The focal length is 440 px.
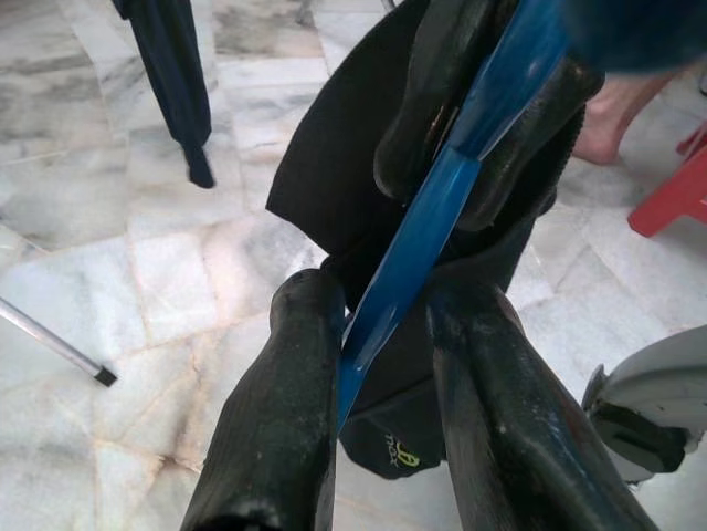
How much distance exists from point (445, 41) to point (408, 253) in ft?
0.143

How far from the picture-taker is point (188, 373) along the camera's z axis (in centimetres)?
82.5

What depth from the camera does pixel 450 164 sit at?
8.6cm

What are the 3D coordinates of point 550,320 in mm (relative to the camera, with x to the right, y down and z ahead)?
(393, 97, 891)

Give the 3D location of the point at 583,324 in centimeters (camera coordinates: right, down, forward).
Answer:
(45.9, 10.5, 88.8)

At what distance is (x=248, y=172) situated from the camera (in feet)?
3.441

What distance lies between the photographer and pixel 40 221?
993 mm

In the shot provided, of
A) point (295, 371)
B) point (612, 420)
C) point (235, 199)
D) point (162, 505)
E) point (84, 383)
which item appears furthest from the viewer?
point (235, 199)

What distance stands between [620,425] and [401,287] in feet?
1.396

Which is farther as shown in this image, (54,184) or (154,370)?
(54,184)

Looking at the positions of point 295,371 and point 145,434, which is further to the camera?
point 145,434

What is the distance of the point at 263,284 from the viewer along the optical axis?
91.6 cm

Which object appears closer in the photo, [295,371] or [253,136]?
[295,371]

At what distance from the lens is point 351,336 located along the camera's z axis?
0.101 metres

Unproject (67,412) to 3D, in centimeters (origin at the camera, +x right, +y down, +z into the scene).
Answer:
(-52.3, 25.1, 78.8)

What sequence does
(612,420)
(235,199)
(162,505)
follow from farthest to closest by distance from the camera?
1. (235,199)
2. (162,505)
3. (612,420)

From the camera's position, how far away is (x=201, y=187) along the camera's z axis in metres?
1.030

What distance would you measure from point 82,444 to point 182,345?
0.755 feet

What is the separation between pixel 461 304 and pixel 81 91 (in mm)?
1457

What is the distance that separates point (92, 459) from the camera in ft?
2.464

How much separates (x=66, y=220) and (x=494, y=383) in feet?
3.812

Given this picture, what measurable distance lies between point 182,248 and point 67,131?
0.519m

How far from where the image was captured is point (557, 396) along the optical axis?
0.203ft
